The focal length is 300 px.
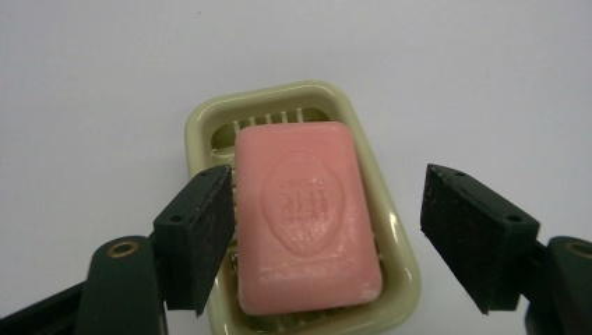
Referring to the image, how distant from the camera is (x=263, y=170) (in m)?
0.125

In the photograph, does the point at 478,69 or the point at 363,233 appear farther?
the point at 478,69

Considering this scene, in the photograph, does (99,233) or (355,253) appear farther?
(99,233)

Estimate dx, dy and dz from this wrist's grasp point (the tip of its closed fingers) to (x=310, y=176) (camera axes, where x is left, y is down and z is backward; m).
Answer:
(0.004, -0.004, -0.010)

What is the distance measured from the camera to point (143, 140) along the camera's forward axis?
0.180m

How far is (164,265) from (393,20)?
234 mm

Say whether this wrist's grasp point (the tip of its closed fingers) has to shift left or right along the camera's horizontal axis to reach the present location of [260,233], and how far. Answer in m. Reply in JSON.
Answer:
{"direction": "left", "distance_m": 0.023}

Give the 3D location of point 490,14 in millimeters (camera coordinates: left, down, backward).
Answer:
(-152, -120, -235)

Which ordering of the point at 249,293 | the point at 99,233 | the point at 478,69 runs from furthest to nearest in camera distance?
the point at 478,69
the point at 99,233
the point at 249,293

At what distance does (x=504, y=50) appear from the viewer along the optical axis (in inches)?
8.63

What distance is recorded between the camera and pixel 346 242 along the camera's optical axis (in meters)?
0.113

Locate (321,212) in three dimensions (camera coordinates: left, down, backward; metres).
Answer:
(-0.010, 0.017, -0.117)

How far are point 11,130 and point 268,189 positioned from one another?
17.2 cm

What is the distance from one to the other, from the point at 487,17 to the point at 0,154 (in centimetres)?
34.2

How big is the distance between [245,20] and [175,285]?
208 millimetres

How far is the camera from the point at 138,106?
0.190 meters

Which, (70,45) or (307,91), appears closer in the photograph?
(307,91)

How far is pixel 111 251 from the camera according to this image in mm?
65

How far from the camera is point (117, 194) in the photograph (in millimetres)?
165

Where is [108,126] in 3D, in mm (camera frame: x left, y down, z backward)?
(114, -25, -183)

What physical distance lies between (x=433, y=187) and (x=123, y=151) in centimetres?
16.7

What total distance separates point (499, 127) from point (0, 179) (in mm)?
295

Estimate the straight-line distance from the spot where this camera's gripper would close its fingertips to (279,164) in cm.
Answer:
2.3

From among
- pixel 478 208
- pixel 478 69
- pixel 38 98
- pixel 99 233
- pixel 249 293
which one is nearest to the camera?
pixel 478 208

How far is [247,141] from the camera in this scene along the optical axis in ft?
0.432

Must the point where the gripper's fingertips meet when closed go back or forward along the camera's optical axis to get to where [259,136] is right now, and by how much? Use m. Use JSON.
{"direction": "forward", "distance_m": 0.019}

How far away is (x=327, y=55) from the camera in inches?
8.37
